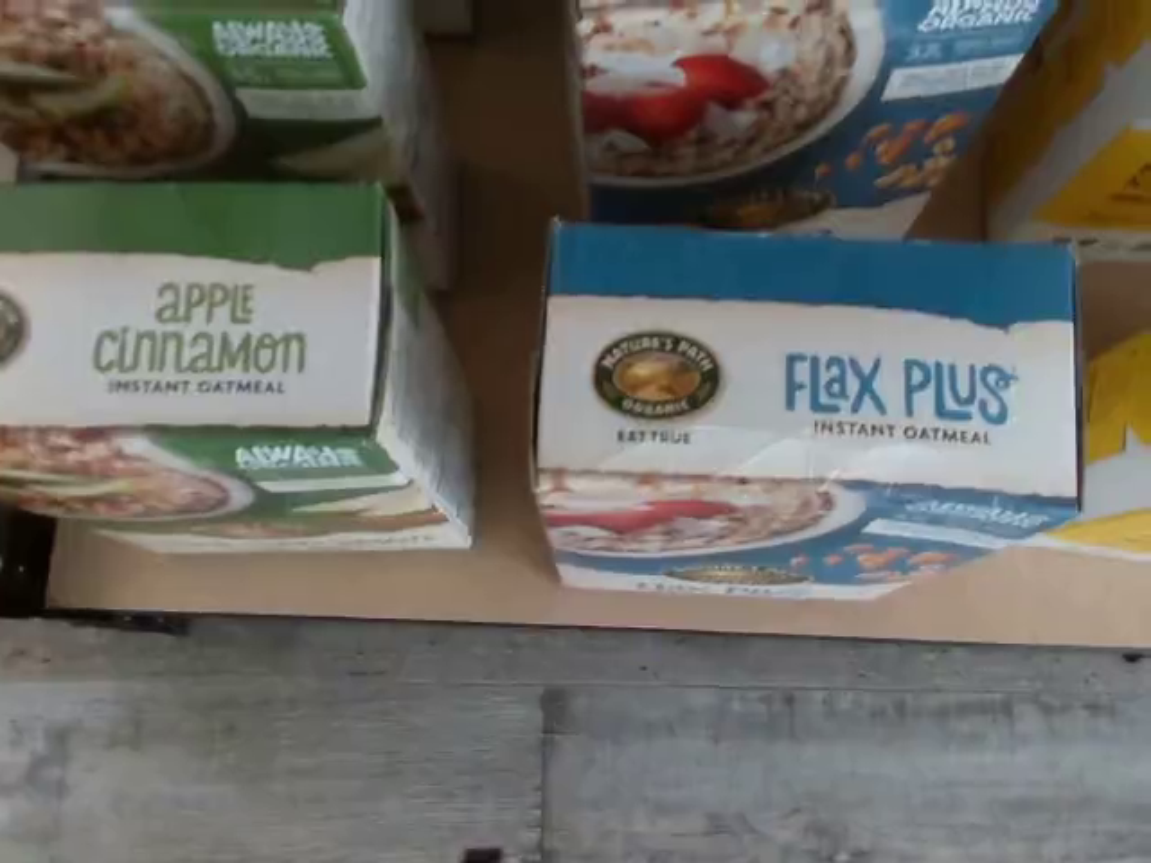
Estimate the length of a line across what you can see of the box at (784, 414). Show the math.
Physical size: about 12.2 cm
Endpoints: (537, 403), (1076, 429)
Size in pixels = sqrt((1076 - 537)^2 + (429 - 403)^2) = 540 px
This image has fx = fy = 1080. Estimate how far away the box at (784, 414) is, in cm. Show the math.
Depth = focal length * physical size / size in pixels = 1080 * 12.2 / 540 = 24.4 cm
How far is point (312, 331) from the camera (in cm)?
25.3
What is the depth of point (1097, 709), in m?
0.505
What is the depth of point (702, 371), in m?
0.247
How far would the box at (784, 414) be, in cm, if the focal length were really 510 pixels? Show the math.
Depth = focal length * physical size / size in pixels = 510 * 12.2 / 540 = 11.5 cm
